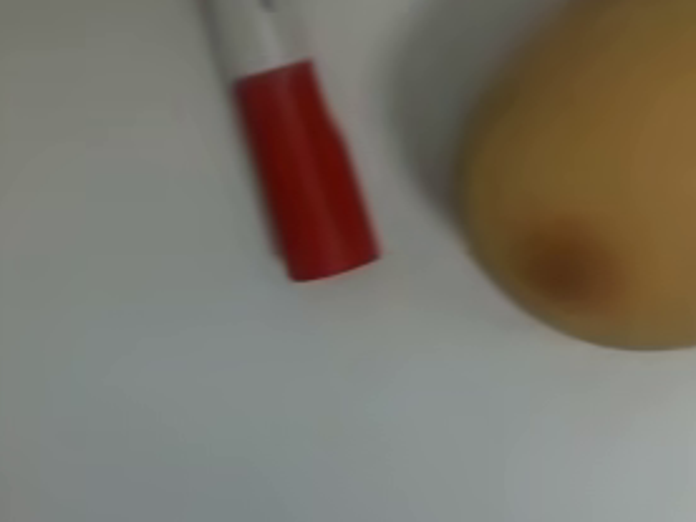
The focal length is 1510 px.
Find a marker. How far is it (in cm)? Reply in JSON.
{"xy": [298, 150], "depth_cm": 26.7}
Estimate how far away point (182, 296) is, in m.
0.285
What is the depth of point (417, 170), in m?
0.283
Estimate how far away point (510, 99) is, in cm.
24.7
